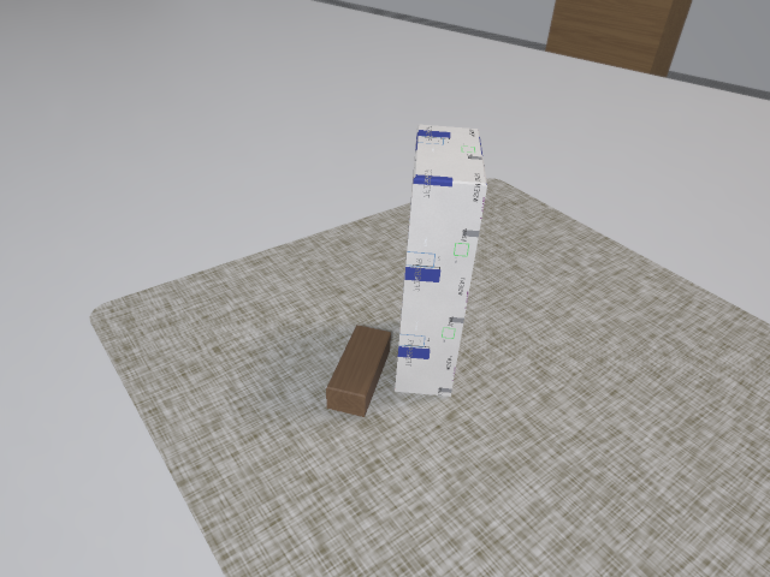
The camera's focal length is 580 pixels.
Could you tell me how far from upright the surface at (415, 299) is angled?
0°
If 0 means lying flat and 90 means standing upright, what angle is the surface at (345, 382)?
0°
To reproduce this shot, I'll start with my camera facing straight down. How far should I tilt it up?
53°
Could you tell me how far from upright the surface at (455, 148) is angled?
90°
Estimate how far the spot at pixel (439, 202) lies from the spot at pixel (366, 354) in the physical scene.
0.11 meters
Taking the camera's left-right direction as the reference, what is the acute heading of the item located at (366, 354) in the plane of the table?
75°
